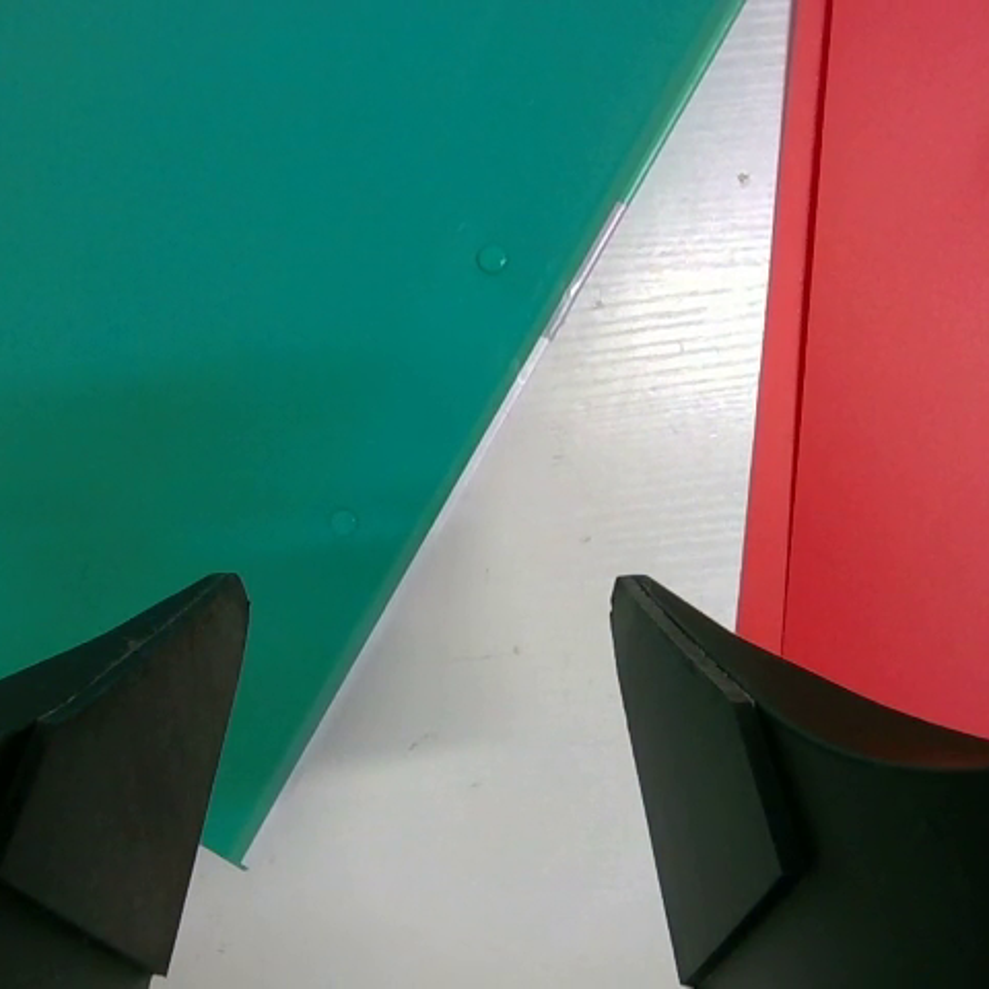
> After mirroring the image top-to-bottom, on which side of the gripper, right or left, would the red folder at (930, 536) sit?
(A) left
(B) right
B
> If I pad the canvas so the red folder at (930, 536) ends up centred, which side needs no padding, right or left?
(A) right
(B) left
B
